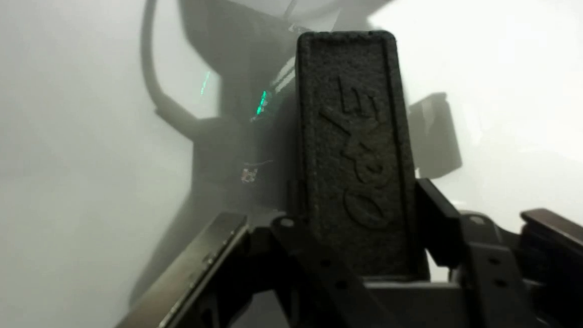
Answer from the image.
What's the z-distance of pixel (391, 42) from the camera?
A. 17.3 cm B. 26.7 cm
A

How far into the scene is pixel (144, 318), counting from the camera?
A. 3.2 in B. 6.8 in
A

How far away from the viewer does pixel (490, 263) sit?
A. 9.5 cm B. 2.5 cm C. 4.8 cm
A

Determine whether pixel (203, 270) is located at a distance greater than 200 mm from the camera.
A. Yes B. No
B

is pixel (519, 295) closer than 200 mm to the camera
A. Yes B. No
A

